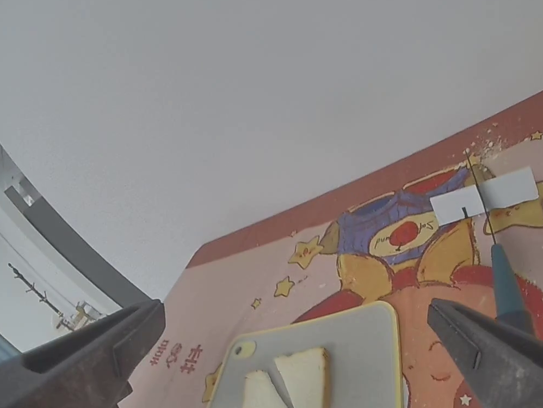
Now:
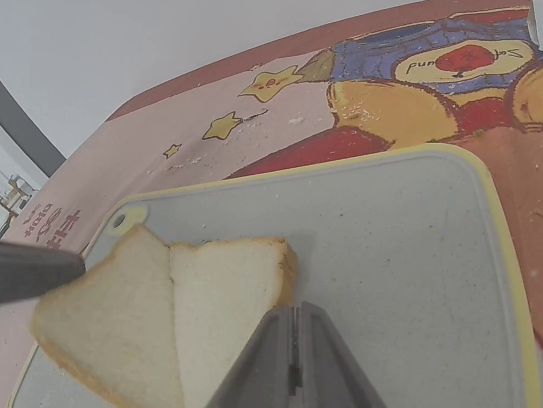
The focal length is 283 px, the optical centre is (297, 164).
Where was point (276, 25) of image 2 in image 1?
[300, 194]
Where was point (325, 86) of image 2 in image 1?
[335, 258]
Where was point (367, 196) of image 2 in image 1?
[352, 329]
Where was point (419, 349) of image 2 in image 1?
[366, 383]
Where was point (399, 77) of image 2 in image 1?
[371, 251]
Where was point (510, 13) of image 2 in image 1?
[437, 179]
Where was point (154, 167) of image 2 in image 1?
[248, 315]
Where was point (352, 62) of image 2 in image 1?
[348, 236]
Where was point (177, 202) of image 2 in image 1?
[270, 337]
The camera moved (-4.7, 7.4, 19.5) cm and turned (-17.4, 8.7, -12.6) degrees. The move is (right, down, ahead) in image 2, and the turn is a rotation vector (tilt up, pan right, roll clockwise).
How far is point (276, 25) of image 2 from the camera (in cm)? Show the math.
In image 1: (300, 194)
Lens distortion: too large to triangulate
Estimated depth ≈ 38.2 cm
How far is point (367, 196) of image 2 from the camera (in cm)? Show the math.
In image 1: (352, 329)
Lens distortion: too large to triangulate
Estimated depth ≈ 12.0 cm
